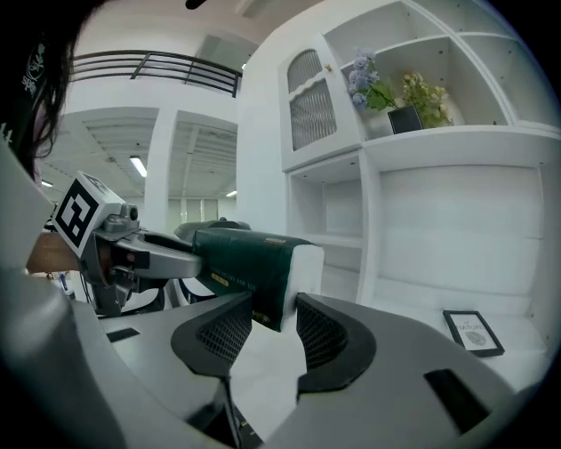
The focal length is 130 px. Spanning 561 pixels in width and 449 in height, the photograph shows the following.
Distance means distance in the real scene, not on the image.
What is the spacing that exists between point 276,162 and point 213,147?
1.886m

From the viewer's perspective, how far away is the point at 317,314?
2.96 inches

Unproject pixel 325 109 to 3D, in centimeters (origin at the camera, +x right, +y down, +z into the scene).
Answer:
(13.4, -34.0, 31.8)

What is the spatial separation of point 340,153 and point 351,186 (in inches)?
9.29

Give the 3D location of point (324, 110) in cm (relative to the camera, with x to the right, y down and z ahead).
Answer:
(13.0, -34.0, 32.2)

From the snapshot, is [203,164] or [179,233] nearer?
[179,233]

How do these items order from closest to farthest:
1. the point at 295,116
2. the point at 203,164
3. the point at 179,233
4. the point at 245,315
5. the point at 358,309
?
the point at 358,309
the point at 245,315
the point at 295,116
the point at 179,233
the point at 203,164

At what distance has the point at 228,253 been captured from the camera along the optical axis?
0.116 m

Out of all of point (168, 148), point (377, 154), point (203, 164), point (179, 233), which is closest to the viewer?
point (377, 154)

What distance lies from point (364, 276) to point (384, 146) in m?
0.318

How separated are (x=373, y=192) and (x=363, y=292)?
268 millimetres

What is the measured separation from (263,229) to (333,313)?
0.979 metres

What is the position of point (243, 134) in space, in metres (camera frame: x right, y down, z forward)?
(-0.390, -0.946, 1.238)

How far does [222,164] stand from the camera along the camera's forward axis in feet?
9.054

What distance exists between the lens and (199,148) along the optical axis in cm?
196.3

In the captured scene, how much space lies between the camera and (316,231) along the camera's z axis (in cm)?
57.3

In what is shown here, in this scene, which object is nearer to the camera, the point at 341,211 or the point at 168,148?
the point at 341,211

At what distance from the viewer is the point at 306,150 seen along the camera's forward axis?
0.390 metres

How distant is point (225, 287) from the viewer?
4.58 inches

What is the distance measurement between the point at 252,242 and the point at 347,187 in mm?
542

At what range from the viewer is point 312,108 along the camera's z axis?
1.153 feet

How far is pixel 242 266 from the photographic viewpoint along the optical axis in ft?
0.356

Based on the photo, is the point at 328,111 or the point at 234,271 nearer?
the point at 234,271
